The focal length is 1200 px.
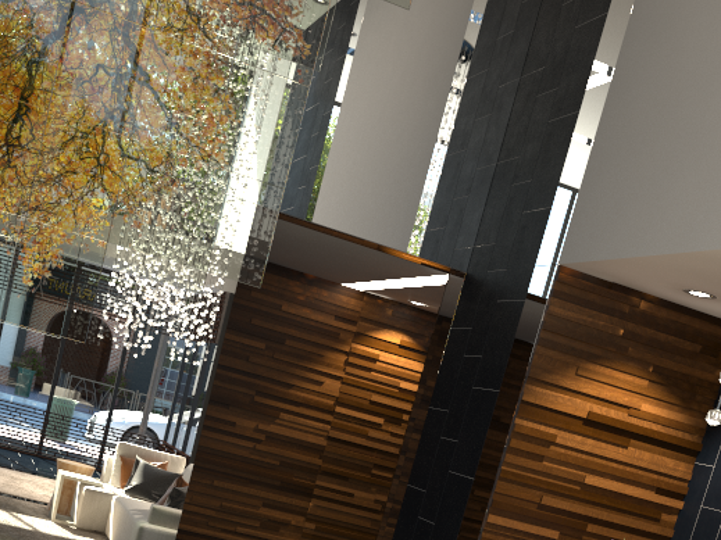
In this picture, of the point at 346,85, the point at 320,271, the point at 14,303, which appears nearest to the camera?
the point at 14,303

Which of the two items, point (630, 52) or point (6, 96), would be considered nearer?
point (6, 96)

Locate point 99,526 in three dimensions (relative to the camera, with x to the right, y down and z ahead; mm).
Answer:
(-1732, 1633, 7809)

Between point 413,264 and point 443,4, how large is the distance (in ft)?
5.35

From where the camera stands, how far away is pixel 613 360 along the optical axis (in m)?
7.45

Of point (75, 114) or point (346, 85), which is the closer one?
point (75, 114)

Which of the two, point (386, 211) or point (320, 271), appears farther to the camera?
point (320, 271)

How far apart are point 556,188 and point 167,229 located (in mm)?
2353

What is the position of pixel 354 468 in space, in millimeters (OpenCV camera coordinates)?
(-43, 1820, 11434)

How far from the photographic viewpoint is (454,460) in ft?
25.8

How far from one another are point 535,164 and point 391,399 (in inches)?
156

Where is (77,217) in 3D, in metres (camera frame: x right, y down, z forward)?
(-1.56, -0.28, 6.97)

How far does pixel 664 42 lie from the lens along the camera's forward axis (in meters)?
7.04

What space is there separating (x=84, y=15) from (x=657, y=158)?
3.11m

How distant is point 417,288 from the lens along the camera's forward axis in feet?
33.6

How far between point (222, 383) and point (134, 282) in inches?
128

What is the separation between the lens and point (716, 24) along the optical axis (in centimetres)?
659

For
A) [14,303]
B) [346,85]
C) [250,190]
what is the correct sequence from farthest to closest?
[346,85] → [250,190] → [14,303]

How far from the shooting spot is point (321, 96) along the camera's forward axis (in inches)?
330

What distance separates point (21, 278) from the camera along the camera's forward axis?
686 centimetres

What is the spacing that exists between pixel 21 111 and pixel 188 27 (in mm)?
1023

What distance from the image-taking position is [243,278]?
7241mm

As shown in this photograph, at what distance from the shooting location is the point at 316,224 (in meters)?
8.37
